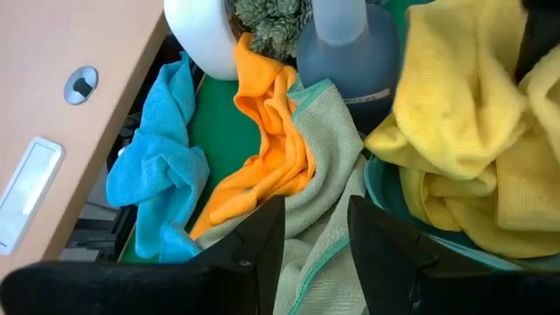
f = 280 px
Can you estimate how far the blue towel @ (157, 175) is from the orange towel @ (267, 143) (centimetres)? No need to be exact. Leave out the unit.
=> 15
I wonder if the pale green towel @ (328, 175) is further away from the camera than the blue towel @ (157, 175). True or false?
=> False.
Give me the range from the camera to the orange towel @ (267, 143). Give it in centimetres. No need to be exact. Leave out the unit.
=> 36
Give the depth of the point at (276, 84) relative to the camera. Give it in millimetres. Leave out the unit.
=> 328
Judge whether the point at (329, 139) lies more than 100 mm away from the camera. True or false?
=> True.
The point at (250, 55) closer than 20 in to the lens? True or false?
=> True.
